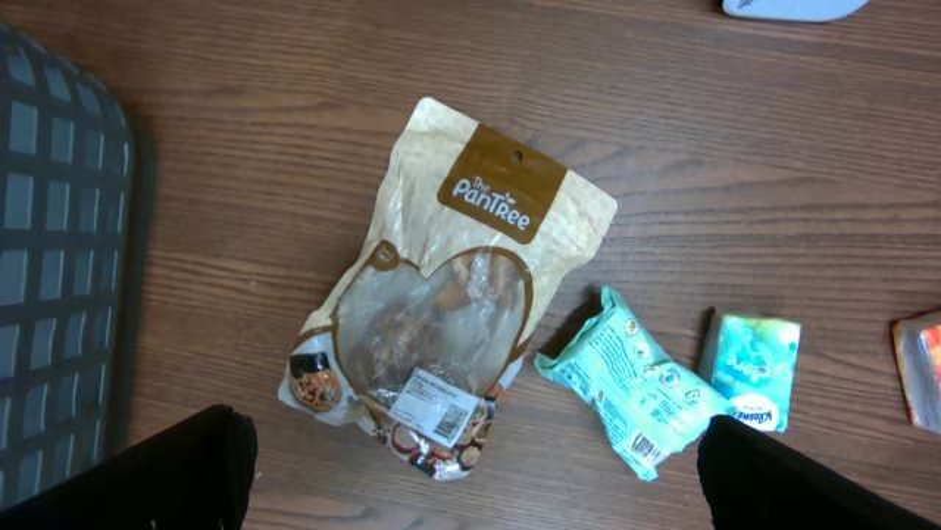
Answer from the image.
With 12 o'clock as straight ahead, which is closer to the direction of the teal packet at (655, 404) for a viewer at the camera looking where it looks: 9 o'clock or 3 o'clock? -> 3 o'clock
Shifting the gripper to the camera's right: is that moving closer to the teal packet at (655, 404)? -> Yes
